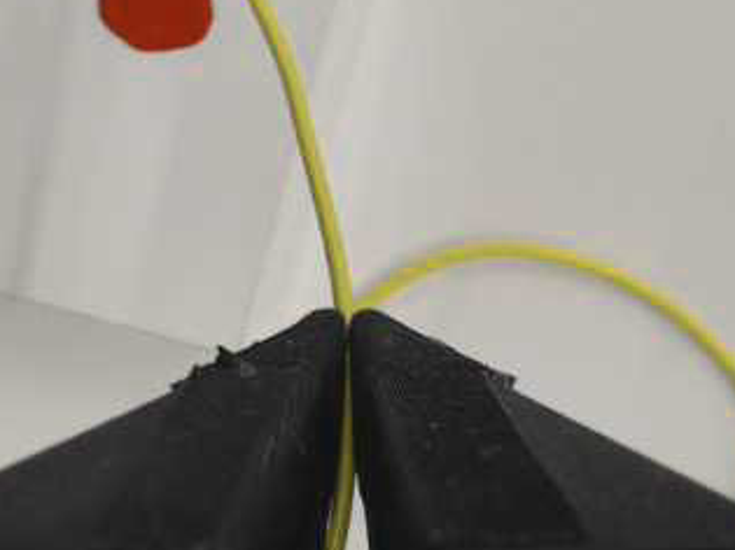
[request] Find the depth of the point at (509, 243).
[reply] The point at (509, 243) sits about 0.238 m away.
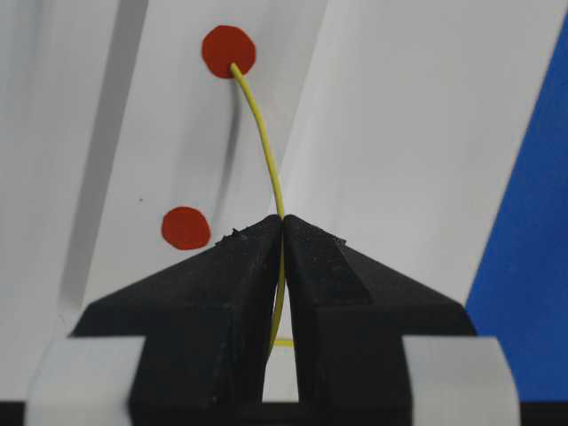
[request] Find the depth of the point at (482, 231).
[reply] The point at (482, 231) sits about 0.214 m away.
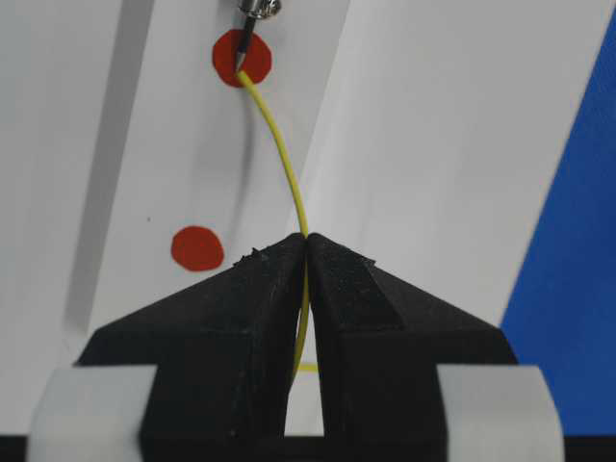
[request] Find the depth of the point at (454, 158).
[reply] The point at (454, 158) sits about 0.206 m away.
